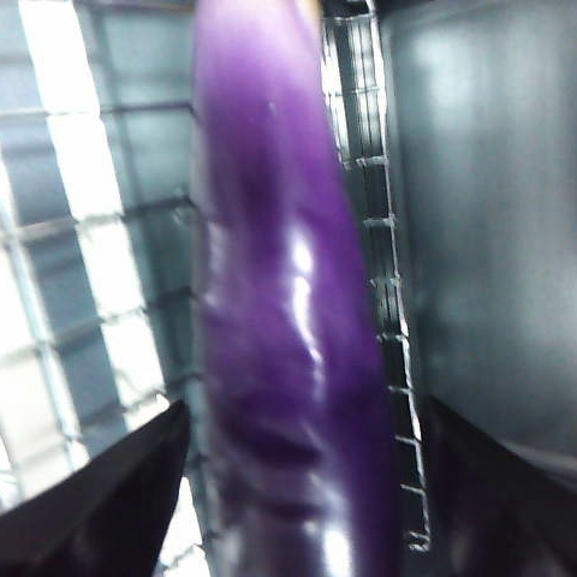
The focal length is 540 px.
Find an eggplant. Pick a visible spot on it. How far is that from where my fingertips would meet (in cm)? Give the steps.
Where the fingertips would meet: pixel (308, 416), depth ≈ 12.3 cm
Eggplant: pixel (303, 471), depth ≈ 11.5 cm
Ahead = object depth - fingertip depth = 11.5 - 12.3 = -0.8 cm
Right of the fingertips ≈ -0.1 cm
Down from the fingertips ≈ 1.0 cm
Distance = √(ahead² + right² + down²) = √((-0.8)² + (-0.1)² + 1.0²) = 1.3 cm
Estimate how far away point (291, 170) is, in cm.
11.1
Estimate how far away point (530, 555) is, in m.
0.074
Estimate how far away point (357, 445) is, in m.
0.116
